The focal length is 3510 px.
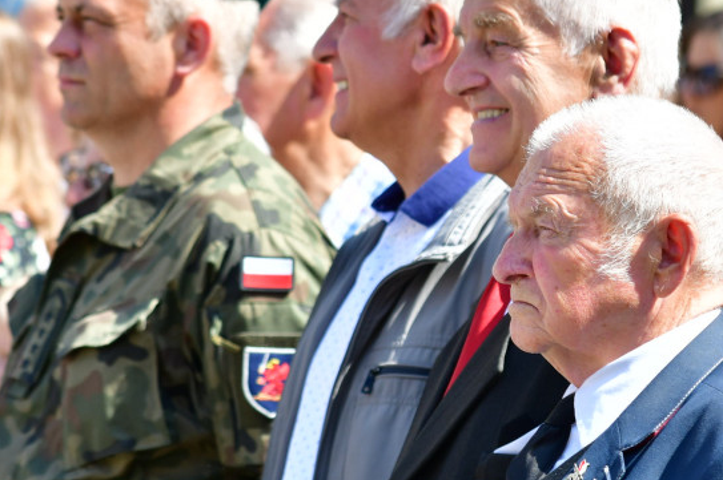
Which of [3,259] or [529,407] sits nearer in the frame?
[529,407]

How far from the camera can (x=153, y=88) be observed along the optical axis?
24.6ft

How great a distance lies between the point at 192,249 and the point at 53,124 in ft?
19.1

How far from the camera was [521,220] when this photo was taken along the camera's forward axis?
15.3 feet

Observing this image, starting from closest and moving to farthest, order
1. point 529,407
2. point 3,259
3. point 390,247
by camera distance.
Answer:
point 529,407 < point 390,247 < point 3,259

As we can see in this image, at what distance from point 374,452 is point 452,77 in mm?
641

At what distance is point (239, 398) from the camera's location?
21.8 feet

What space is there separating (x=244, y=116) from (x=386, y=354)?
70.1 inches

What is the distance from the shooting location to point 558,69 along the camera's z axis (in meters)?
5.61

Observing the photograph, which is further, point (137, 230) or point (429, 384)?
point (137, 230)

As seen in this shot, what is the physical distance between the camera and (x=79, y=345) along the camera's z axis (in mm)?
6693

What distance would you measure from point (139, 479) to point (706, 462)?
256cm

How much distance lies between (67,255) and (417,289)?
1469 mm

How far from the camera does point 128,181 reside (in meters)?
7.60

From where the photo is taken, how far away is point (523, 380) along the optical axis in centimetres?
520

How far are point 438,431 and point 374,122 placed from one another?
1301 mm

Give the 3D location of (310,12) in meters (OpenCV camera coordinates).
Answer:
(-0.14, -0.64, 9.82)

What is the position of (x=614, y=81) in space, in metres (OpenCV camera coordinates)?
(0.41, -0.25, 5.63)

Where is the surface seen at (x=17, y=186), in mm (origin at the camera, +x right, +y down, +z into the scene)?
(-991, -154, 10122)

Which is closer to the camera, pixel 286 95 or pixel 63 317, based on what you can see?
pixel 63 317

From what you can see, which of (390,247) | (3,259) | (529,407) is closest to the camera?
(529,407)

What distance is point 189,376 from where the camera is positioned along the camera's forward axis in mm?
6750

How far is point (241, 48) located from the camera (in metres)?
7.75
